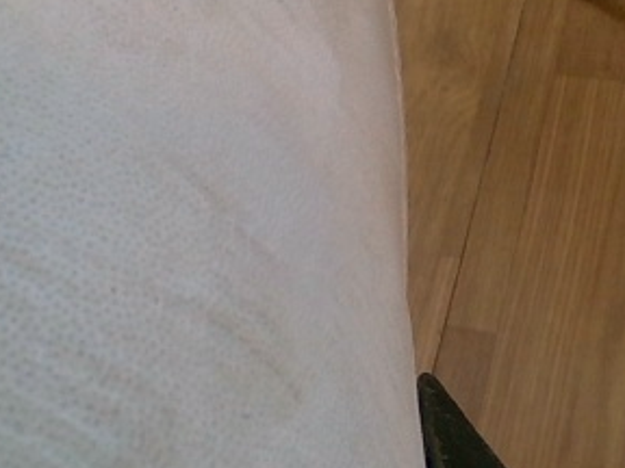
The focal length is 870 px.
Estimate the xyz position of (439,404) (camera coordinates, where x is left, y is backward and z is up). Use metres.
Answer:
(-0.011, -0.078, -0.015)

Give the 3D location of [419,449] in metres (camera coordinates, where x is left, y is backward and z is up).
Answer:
(-0.009, -0.073, -0.018)

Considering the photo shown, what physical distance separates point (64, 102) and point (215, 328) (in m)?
0.02

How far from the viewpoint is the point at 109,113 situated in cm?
6.2

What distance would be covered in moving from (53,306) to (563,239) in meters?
0.55

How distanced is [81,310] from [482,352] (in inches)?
20.08

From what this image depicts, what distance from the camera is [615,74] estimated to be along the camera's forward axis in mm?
645

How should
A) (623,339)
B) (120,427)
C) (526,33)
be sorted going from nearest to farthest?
(120,427)
(623,339)
(526,33)

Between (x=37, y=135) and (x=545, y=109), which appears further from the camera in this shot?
(x=545, y=109)

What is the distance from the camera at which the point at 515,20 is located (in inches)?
27.24

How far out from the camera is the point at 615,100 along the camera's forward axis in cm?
63.1

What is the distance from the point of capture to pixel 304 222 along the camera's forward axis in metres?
0.07

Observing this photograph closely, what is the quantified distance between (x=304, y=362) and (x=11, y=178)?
25 millimetres

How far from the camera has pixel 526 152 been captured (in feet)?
2.03

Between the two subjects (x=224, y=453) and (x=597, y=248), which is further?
(x=597, y=248)

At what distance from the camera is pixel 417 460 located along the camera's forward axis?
0.236 ft

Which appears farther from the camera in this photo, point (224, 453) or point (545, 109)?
point (545, 109)

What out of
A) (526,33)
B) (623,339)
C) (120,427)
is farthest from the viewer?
(526,33)

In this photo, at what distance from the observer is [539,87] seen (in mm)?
650

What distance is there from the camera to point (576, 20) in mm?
680

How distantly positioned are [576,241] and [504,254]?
0.05 meters

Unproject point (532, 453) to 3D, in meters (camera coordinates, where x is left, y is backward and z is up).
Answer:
(-0.129, -0.508, -0.129)

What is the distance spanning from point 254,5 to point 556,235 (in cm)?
53.4
